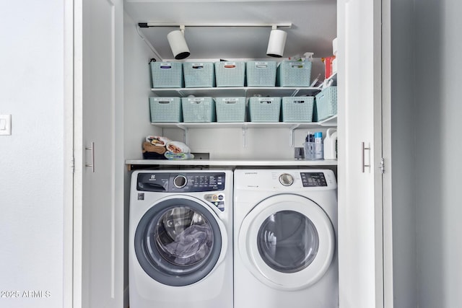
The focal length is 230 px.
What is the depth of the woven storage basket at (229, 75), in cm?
193.2
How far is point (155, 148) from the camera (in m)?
1.81
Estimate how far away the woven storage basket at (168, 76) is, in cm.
194.1
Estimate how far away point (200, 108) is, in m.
1.97
